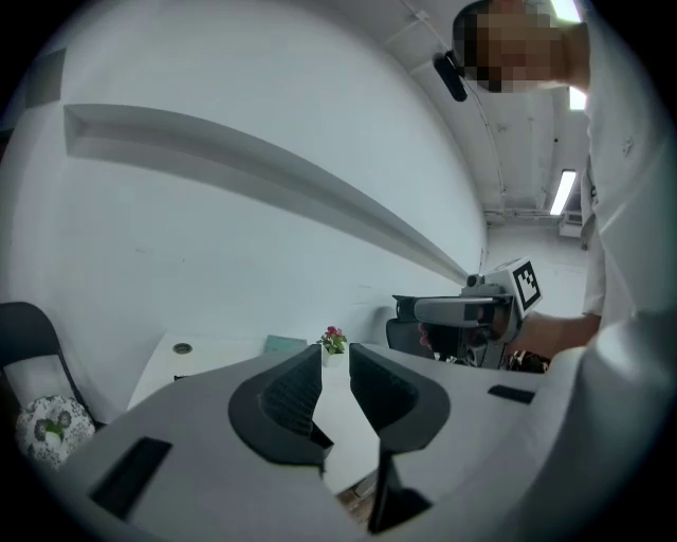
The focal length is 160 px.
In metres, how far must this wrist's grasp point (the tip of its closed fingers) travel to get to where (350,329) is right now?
0.859

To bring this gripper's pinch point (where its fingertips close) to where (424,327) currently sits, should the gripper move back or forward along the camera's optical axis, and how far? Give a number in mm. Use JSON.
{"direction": "forward", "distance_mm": 90}

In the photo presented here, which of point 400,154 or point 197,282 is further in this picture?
point 400,154

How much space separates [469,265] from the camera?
6.666 feet

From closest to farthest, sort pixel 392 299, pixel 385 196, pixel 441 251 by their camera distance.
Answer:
pixel 385 196 → pixel 392 299 → pixel 441 251

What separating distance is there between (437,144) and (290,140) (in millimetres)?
1460

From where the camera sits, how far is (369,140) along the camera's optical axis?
0.630 metres

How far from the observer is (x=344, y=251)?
31.72 inches

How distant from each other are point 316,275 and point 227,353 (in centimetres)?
47.6

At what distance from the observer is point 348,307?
0.876 metres

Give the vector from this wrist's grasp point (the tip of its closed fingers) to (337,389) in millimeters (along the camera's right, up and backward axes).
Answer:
(-8, -324, -321)

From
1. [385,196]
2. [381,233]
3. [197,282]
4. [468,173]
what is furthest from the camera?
[468,173]

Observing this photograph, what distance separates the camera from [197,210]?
1.390 feet

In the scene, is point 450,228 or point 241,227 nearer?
point 241,227

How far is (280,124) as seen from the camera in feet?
1.318

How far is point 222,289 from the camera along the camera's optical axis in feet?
1.672

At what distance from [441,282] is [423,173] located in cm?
128.9

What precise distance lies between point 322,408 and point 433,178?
151.0 cm

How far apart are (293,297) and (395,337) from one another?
0.554 m

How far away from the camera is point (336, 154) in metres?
0.538

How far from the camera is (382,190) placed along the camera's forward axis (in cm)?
70.3

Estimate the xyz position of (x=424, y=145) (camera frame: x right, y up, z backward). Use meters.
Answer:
(0.668, 0.950, -0.958)

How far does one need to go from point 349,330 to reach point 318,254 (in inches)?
19.51

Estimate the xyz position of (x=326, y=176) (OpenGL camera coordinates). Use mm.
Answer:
(-44, 354, -560)

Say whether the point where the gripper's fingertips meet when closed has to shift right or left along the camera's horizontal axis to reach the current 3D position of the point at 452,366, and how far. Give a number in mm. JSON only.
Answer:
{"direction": "right", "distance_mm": 44}

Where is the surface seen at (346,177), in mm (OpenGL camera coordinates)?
(34, 358, -574)

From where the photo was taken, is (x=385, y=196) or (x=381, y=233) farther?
(x=381, y=233)
